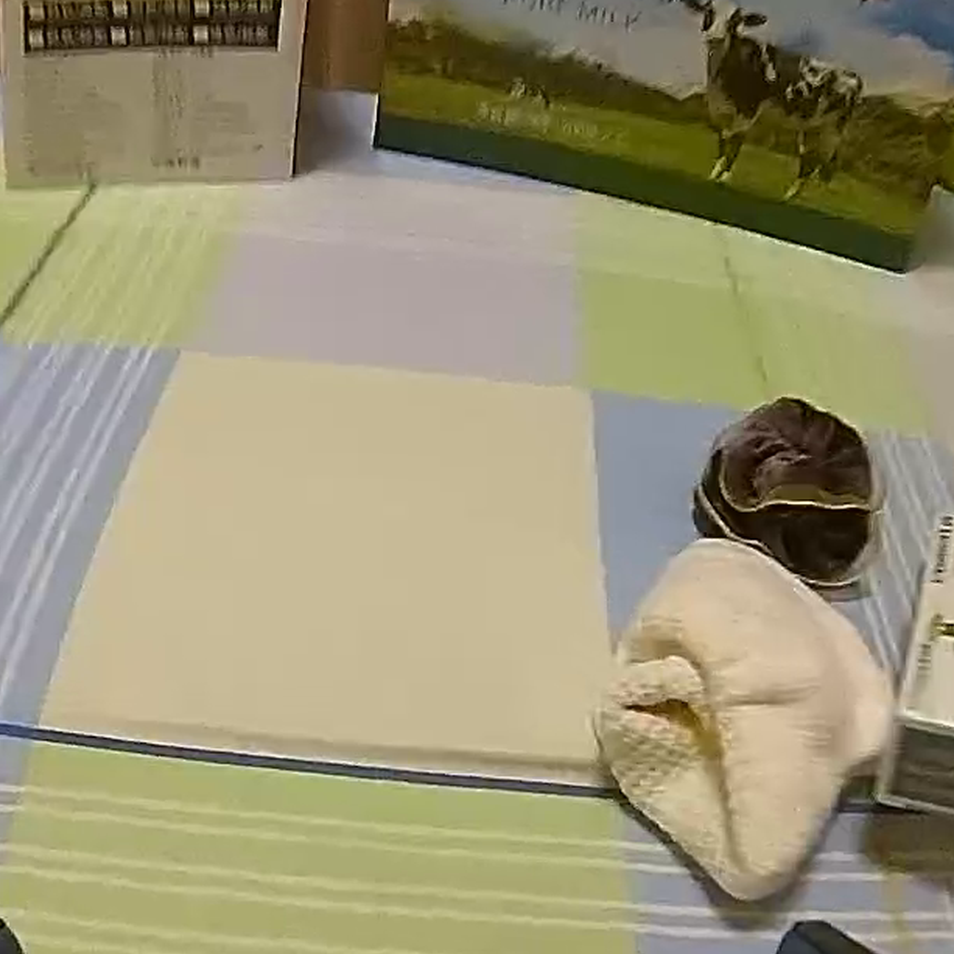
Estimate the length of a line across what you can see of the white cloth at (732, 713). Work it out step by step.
Real size ≈ 6.2 cm
Edge pixels: (622, 639), (840, 786)
Size in the image = √((840 − 622)² + (786 − 639)²) = 263 px
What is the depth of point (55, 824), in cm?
25.7
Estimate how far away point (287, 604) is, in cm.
31.4
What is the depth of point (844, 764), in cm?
25.7
